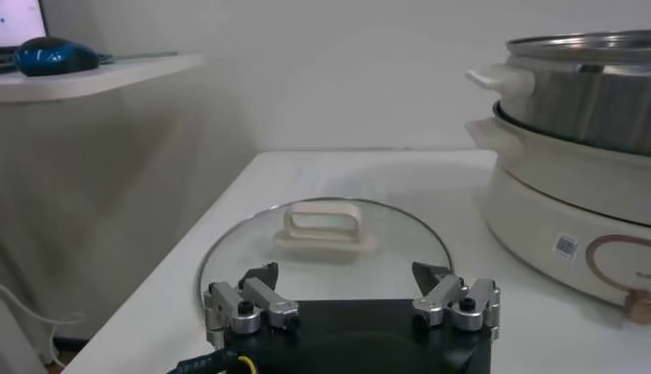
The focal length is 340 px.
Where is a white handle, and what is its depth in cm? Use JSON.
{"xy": [502, 78], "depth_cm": 31.2}
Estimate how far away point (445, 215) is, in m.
0.460
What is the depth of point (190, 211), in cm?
83.1
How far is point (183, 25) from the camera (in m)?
0.646
